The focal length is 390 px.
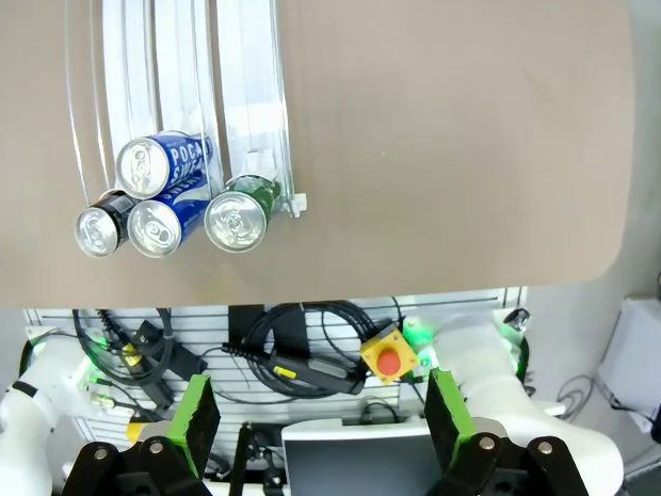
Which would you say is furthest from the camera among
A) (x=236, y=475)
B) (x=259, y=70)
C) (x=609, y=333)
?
(x=609, y=333)

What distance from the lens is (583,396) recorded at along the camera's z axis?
1745 millimetres

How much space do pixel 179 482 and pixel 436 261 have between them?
0.435 m

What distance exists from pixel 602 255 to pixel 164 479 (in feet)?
1.965

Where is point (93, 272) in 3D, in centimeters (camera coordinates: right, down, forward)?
(-33.8, 3.3, 48.2)

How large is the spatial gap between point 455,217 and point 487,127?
0.116 metres

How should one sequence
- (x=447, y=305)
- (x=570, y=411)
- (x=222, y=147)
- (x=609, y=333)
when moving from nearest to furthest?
(x=222, y=147) → (x=447, y=305) → (x=609, y=333) → (x=570, y=411)

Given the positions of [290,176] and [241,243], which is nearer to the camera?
[241,243]

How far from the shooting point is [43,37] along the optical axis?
0.361 m

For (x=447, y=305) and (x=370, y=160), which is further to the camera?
(x=447, y=305)

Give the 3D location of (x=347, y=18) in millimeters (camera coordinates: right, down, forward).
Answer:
(18, -252, 376)

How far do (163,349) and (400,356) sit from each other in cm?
43.8

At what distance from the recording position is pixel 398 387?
28.38 inches

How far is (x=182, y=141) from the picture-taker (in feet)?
1.092

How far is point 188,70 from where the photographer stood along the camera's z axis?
387mm

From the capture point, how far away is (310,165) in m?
0.435

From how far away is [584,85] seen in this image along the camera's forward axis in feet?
1.290

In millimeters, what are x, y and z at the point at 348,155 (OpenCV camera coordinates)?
(20, -105, 430)

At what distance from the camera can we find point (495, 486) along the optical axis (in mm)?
86

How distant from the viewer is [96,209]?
0.322 m

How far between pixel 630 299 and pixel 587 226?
1562 mm

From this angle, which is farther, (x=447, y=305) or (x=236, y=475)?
(x=447, y=305)

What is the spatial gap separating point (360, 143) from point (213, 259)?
0.754 feet
